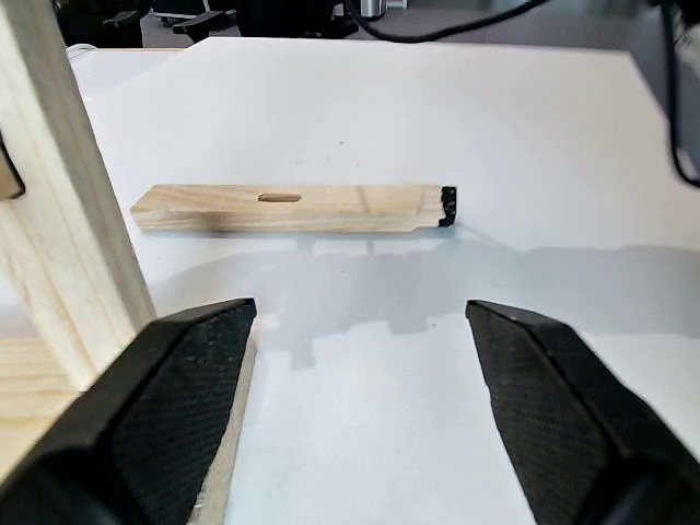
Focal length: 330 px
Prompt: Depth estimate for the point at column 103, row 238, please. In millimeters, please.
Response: 125 millimeters

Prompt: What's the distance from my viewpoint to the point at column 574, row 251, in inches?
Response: 9.6 inches

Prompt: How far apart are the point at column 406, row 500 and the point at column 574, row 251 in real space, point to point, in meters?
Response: 0.207 meters

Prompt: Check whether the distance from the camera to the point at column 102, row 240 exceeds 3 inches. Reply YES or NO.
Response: YES

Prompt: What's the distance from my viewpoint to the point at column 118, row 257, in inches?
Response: 5.3 inches

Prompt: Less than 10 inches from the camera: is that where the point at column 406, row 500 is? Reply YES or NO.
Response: YES

